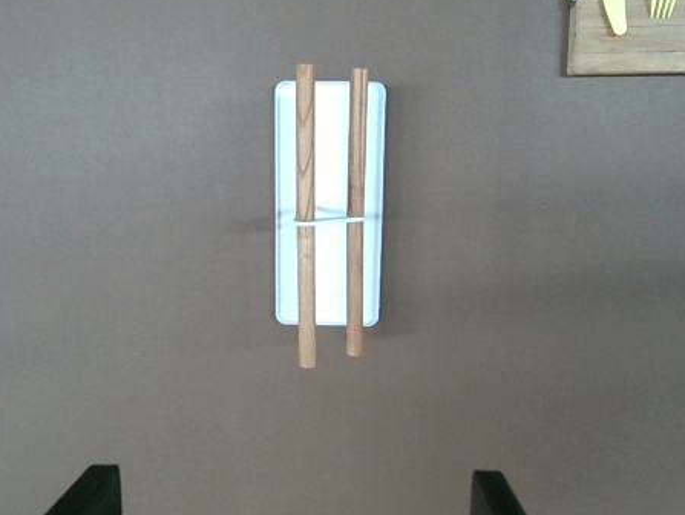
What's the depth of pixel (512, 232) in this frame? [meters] ~0.604 m
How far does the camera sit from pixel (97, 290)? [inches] ~24.1 in
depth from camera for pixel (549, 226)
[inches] ~23.7 in
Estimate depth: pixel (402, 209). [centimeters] ~60.0 cm
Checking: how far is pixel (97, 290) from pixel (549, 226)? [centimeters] ~46.9 cm
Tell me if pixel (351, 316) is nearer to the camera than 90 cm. yep
